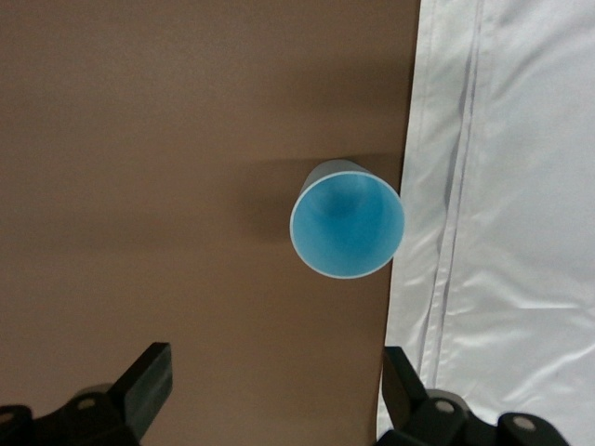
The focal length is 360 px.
**Question:** i need the depth for the surface at column 398, row 312
Roughly is fine.
**Answer:** 36cm.

**Question:** i need the depth for the surface at column 22, row 353
Roughly is fine.
**Answer:** 38cm.

**Question:** i need the depth for the surface at column 86, row 33
Roughly is fine.
**Answer:** 27cm.

**Question:** i need the depth for the surface at column 92, row 85
Roughly is fine.
**Answer:** 28cm.

